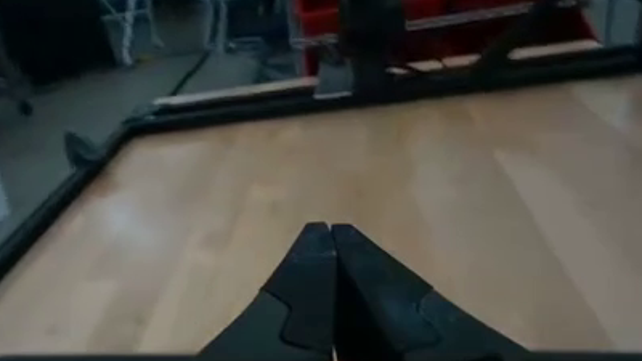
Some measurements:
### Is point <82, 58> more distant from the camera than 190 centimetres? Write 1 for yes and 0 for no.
1

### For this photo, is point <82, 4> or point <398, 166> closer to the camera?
point <398, 166>

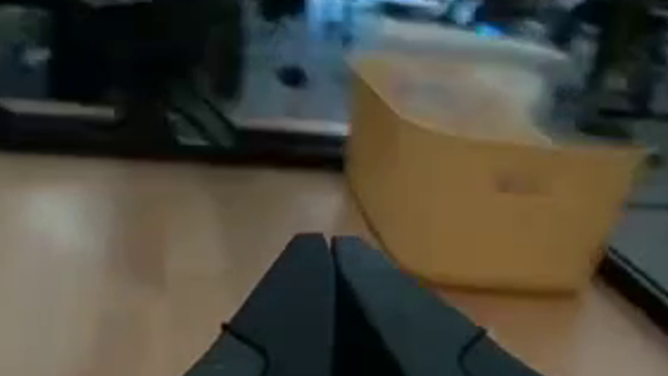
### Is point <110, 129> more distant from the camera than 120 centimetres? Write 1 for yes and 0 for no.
0

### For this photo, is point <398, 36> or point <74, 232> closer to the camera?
point <74, 232>

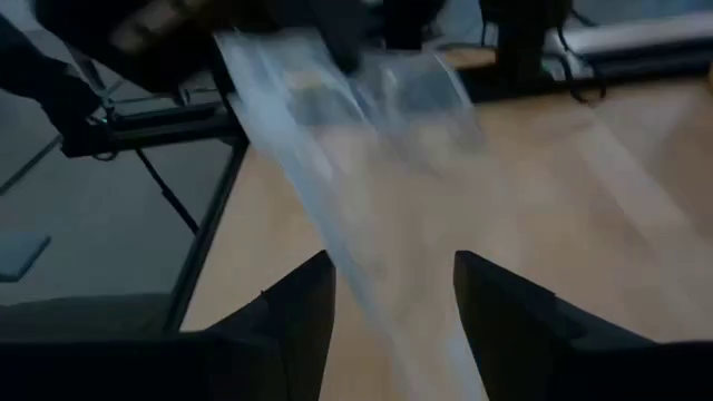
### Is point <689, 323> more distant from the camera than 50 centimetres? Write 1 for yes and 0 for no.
0

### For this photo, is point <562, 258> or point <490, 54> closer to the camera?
point <562, 258>

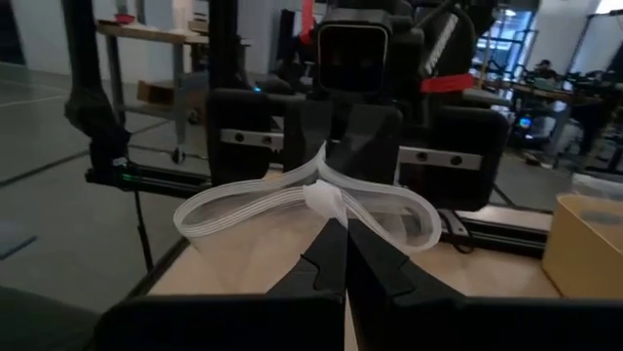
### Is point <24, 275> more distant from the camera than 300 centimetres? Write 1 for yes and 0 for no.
0

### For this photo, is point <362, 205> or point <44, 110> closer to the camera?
point <362, 205>

